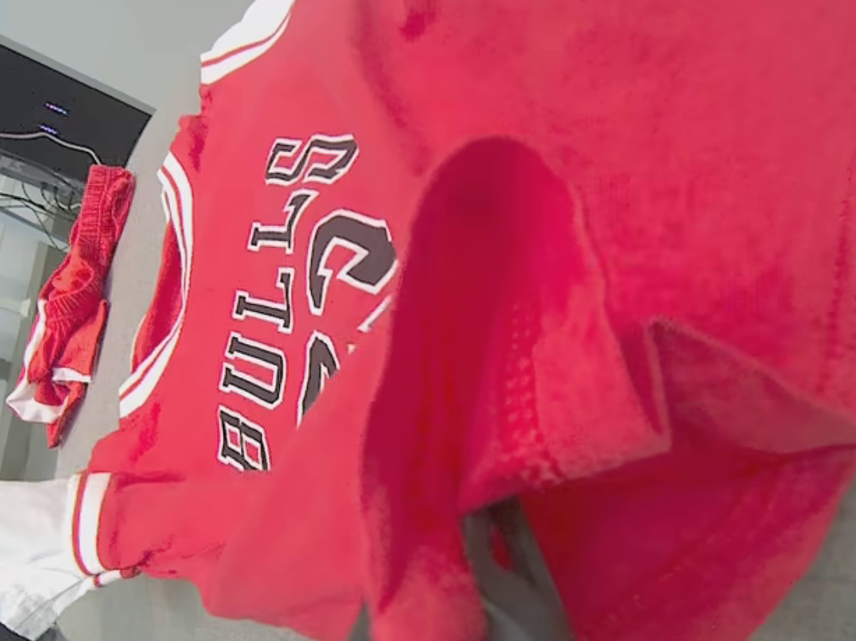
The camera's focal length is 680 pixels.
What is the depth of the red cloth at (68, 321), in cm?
55.6
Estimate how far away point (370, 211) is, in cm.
22.1
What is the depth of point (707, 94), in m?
0.146
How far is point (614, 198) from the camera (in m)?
0.156
